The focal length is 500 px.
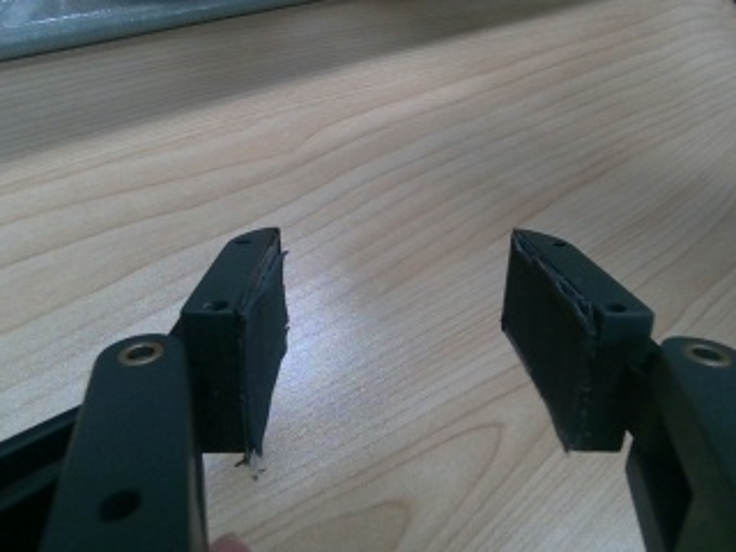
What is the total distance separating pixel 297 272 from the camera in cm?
16.5

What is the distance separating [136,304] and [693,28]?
37.7 cm

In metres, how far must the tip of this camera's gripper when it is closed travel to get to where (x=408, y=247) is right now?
0.071

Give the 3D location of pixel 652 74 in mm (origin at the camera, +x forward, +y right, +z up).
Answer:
(286, 163, 116)

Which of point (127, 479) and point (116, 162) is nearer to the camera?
point (127, 479)

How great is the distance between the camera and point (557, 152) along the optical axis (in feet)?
0.753

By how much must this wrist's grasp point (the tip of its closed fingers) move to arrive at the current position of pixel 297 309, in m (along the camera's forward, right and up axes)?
(0.047, -0.031, -0.009)

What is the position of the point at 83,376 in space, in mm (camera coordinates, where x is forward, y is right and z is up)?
(133, -77, -27)

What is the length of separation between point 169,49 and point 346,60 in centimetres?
7.4

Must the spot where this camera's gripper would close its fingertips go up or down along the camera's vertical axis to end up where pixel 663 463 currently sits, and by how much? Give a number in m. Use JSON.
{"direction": "down", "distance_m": 0.025}

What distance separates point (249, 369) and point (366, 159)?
5.19 inches

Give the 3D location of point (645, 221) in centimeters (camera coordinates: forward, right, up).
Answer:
(22.2, 12.3, 2.4)

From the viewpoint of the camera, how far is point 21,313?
0.137m

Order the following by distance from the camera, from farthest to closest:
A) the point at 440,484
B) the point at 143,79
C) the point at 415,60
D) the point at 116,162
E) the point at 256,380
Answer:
the point at 415,60
the point at 143,79
the point at 116,162
the point at 440,484
the point at 256,380

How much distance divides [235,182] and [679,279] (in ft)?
0.604

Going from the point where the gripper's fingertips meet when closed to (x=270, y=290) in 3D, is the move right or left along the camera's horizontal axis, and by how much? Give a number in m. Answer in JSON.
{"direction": "left", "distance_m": 0.027}

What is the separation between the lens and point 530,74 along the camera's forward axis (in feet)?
0.833

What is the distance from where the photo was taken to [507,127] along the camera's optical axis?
9.03 inches

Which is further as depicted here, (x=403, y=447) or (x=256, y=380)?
(x=403, y=447)

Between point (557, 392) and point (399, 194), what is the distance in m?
0.118

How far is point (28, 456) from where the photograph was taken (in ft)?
0.219

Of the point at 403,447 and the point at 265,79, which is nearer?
the point at 403,447

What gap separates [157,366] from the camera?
7.2 centimetres

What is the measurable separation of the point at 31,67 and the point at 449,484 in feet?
0.657

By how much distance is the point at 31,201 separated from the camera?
0.153 m

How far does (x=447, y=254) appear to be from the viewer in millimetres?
185

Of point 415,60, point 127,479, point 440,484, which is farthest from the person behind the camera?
point 415,60
